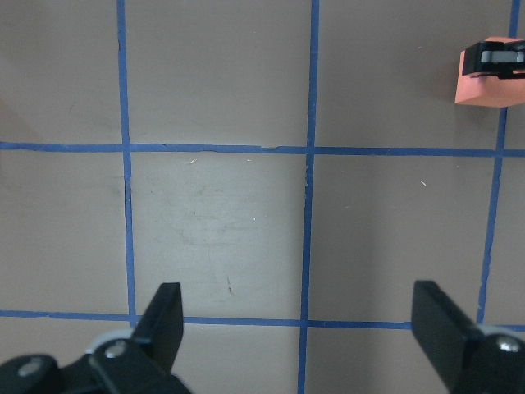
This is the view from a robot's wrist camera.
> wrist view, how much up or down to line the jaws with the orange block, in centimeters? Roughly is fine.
10 centimeters up
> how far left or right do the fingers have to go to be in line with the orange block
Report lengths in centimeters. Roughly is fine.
21 centimeters to the right
